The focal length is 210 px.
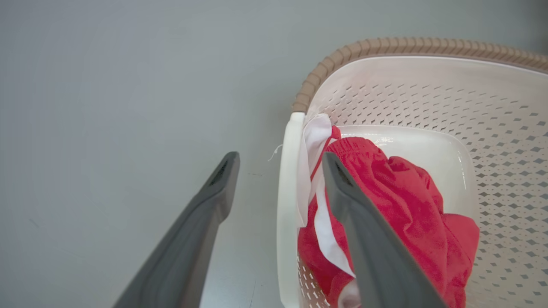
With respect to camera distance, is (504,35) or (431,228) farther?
(504,35)

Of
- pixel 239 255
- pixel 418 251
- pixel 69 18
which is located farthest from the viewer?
pixel 69 18

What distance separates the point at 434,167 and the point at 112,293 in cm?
39.9

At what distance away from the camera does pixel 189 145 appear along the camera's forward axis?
26.8cm

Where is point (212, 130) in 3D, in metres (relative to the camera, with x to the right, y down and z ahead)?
(-0.080, -0.022, 0.274)

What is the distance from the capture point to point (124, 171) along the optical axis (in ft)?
0.845

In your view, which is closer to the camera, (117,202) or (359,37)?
(117,202)

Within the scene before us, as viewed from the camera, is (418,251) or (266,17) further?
(266,17)

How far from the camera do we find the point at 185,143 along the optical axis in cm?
26.9

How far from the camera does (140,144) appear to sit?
266 millimetres

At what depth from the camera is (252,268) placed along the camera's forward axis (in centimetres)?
24.3

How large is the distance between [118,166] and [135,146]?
32 mm

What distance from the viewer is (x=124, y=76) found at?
0.931 feet

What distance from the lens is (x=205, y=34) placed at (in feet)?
0.997

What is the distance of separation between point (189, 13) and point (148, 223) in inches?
11.79

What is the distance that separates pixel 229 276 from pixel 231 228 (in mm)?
53

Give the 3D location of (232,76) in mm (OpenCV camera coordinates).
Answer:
(-58, -99, 292)

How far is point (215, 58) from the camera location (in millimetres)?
297

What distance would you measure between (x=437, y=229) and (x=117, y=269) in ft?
1.038

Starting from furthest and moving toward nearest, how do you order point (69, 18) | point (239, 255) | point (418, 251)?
point (69, 18) → point (239, 255) → point (418, 251)

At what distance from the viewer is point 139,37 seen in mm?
297

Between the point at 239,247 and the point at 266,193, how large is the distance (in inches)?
2.76

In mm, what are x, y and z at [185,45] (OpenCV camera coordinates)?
(-127, -146, 298)
